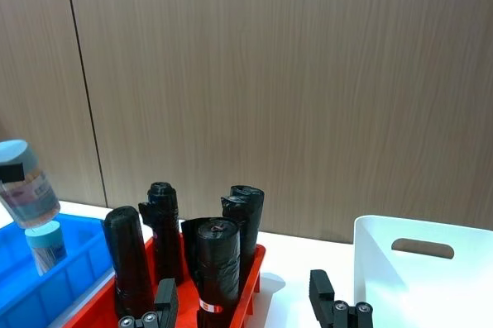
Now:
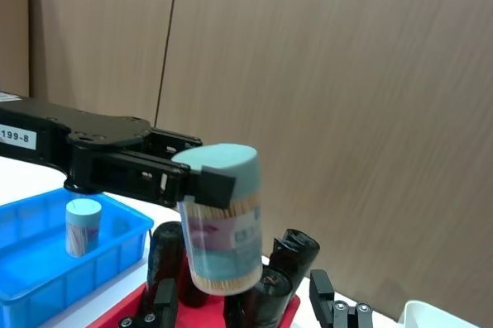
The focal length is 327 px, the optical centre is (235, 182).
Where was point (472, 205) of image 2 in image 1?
[389, 120]
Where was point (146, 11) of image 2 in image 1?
[51, 30]
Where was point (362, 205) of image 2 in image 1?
[301, 151]
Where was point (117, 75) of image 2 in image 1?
[44, 101]
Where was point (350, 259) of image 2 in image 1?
[307, 204]
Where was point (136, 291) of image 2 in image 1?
[109, 282]
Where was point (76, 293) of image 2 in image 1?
[56, 306]
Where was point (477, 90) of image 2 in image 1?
[361, 19]
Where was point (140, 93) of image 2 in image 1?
[71, 112]
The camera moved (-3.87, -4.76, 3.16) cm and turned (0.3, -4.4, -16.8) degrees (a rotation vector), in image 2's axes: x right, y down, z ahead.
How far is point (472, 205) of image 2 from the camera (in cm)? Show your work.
Match in image 1: (389, 120)
Lens distortion: small
Without the rotation = (389, 120) rotated by (-0.3, 4.4, 16.8) degrees = (432, 172)
Disparity in x = 432 - 472 = -40 px
Pixels from centre = 432 - 235 = 197 px
Depth = (focal length * move right - pixels from centre * move ahead) / disparity = (327 * (-3.87) - 197 * 3.16) / (-40) = (-1265.49 - 622.52) / (-40) = -1888.01 / (-40) = 47.2 cm
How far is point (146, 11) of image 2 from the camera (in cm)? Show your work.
Match in image 1: (51, 30)
Lens distortion: small
Without the rotation = (51, 30) rotated by (-0.3, 4.4, 16.8) degrees = (132, -4)
Disparity in y = -4 - 11 = -15 px
Pixels from centre = -4 - 182 = -186 px
Depth = (focal length * move down - pixels from centre * move ahead) / disparity = (327 * (-4.76) - (-186) * 3.16) / (-15) = (-1556.52 - (-587.76)) / (-15) = -968.76 / (-15) = 64.6 cm
